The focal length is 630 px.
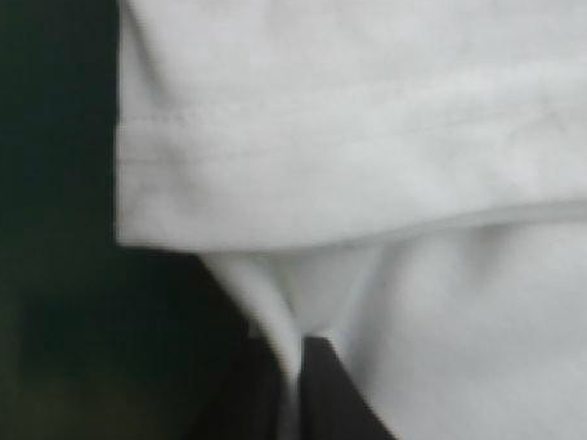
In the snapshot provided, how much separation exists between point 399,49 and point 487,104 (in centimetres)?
2.0

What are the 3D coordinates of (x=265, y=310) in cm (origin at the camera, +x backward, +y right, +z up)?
(-11.2, -0.5, -1.6)

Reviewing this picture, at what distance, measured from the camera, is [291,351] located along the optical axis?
4.22 inches

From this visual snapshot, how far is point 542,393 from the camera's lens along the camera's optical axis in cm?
12.0

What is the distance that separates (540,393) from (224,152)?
0.240ft

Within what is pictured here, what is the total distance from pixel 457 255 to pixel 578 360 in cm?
3.0

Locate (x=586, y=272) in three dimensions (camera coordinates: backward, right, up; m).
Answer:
(-0.122, 0.055, -0.010)

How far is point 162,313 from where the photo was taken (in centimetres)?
12.4

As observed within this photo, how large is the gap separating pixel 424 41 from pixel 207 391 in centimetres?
7.9

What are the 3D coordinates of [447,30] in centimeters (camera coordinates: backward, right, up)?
(-12.0, 2.9, 3.6)

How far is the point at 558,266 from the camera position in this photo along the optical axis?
121mm

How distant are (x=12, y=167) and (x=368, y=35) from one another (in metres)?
0.071

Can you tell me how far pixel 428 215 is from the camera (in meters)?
0.116

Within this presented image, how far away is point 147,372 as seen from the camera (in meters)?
0.125

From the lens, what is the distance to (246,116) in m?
0.111

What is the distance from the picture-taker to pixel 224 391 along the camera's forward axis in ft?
0.310

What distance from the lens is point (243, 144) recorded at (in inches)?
4.30
